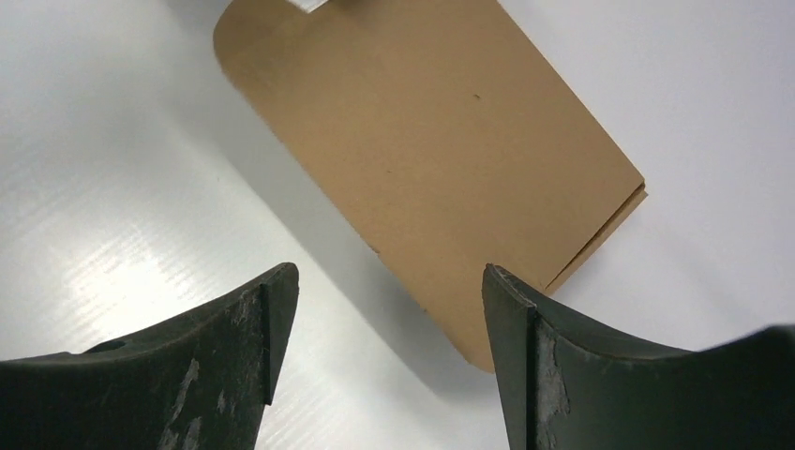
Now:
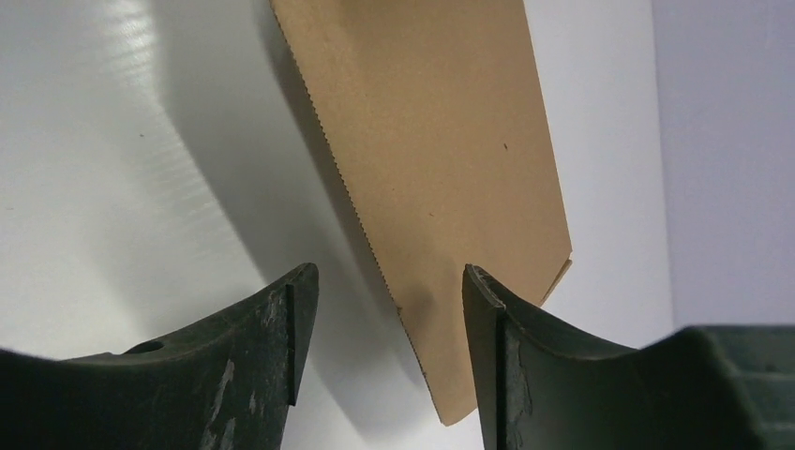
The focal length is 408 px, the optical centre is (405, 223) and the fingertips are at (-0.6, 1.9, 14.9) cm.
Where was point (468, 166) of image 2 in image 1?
[434, 128]
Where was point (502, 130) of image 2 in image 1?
[467, 84]
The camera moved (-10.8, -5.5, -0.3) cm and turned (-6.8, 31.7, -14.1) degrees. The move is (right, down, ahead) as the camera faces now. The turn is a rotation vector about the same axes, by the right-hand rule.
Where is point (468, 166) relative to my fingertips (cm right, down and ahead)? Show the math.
Match in image 1: (434, 128)
Lens distortion: small
With the camera's turn undone = (434, 128) rotated by (6.8, -31.7, 14.1) degrees = (225, 42)
Shift in x = 225 - 468 = -243 px
Pixels from centre = 225 - 405 = -180 px
Depth = (focal length · move right - pixels from centre · move ahead) / shift = (408 · (-10.8) - (-180) · (-0.3)) / (-243) = (-4406.4 - 54) / (-243) = -4460.4 / (-243) = 18.4 cm
Right of the camera = (x - centre x) · depth / focal length = (468 - 405) · 18.4 / 408 = 2.8 cm
Down from the camera = (y - centre y) · depth / focal length = (166 - 223) · 18.4 / 408 = -2.6 cm
From the fingertips = (right, down, depth) - fingertips = (2.8, -2.6, 18.4) - (-0.6, 1.9, 14.9) = (3.4, -4.5, 3.5) cm
Would the fingertips close on that exact spot? no
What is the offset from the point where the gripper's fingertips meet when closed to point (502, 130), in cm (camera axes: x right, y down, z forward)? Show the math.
Match in image 1: (467, 84)
Lens distortion: small
With the camera's turn undone = (467, 84) rotated by (6.8, -31.7, 14.1) degrees = (275, 10)
Shift in x = 275 - 502 = -227 px
Pixels from centre = 275 - 405 = -130 px
Depth = (focal length · move right - pixels from centre · move ahead) / shift = (408 · (-10.8) - (-130) · (-0.3)) / (-227) = (-4406.4 - 39) / (-227) = -4445.4 / (-227) = 19.6 cm
Right of the camera = (x - centre x) · depth / focal length = (502 - 405) · 19.6 / 408 = 4.7 cm
Down from the camera = (y - centre y) · depth / focal length = (130 - 223) · 19.6 / 408 = -4.5 cm
From the fingertips = (right, down, depth) - fingertips = (4.7, -4.5, 19.6) - (-0.6, 1.9, 14.9) = (5.3, -6.4, 4.7) cm
Would the fingertips close on that exact spot? no
